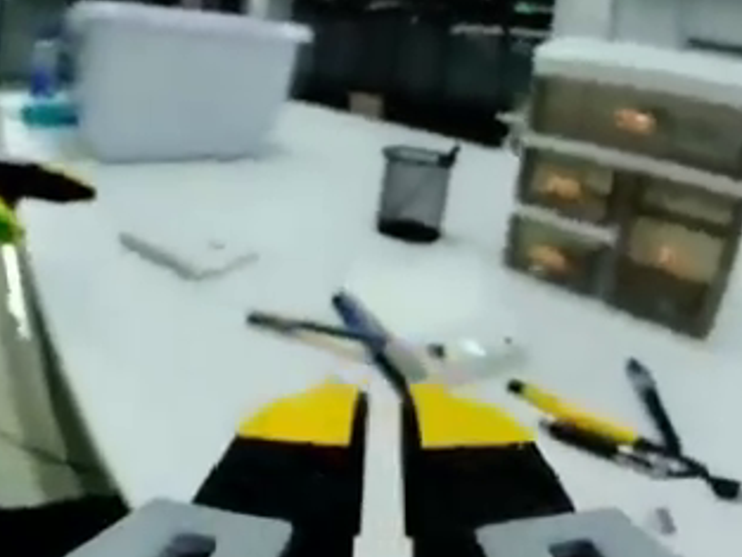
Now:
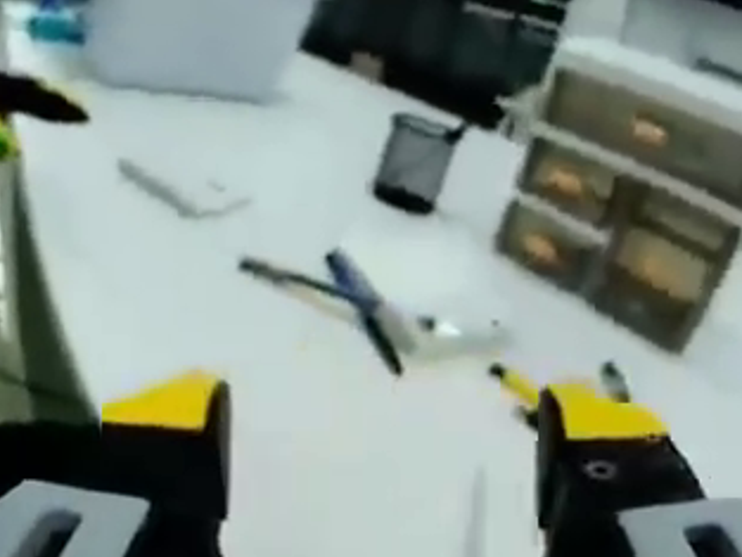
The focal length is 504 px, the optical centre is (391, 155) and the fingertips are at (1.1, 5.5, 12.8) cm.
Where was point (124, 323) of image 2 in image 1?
[136, 391]
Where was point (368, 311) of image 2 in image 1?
[378, 348]
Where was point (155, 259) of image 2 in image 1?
[162, 325]
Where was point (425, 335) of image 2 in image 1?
[436, 363]
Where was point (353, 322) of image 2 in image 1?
[365, 360]
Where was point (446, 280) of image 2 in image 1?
[456, 305]
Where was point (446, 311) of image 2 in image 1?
[457, 336]
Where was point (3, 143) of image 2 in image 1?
[8, 226]
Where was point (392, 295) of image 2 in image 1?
[400, 328]
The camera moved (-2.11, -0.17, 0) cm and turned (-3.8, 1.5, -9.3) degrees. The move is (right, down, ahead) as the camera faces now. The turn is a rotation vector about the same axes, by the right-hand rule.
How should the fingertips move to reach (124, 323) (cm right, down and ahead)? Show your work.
In image 1: (136, 391)
Lens distortion: too large to triangulate
Depth ~ 23.9 cm
Right of the camera ~ -14.7 cm
Down from the camera ~ 9.3 cm
Offset = (right, down, depth) - fingertips = (-14.7, 9.3, 23.9) - (1.1, 5.5, 12.8) = (-15.8, 3.8, 11.1) cm
Between the fingers? no
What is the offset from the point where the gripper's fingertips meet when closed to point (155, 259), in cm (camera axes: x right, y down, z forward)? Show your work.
In image 1: (162, 325)
Lens distortion: too large to triangulate
Depth ~ 31.1 cm
Right of the camera ~ -16.0 cm
Down from the camera ~ 7.1 cm
Offset = (right, down, depth) - fingertips = (-16.0, 7.1, 31.1) - (1.1, 5.5, 12.8) = (-17.1, 1.6, 18.3) cm
Between the fingers? no
